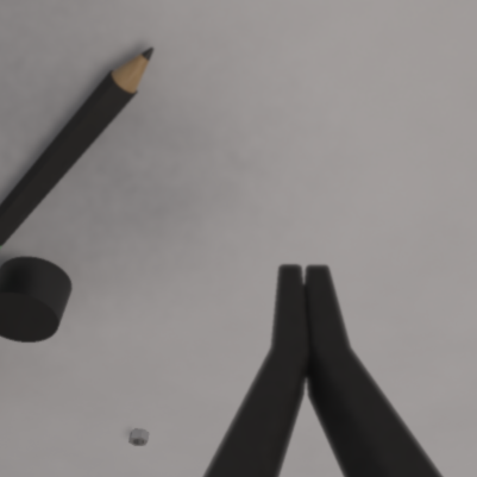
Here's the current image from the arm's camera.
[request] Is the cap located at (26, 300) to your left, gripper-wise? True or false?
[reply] true
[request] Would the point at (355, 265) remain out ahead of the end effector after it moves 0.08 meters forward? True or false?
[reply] false
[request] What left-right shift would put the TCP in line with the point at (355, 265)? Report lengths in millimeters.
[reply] right 28 millimeters
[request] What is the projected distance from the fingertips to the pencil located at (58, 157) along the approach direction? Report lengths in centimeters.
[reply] 4.8 centimeters
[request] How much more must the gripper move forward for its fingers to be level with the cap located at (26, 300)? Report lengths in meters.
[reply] 0.038 meters
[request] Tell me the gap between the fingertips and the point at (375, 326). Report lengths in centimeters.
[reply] 11.8 centimeters
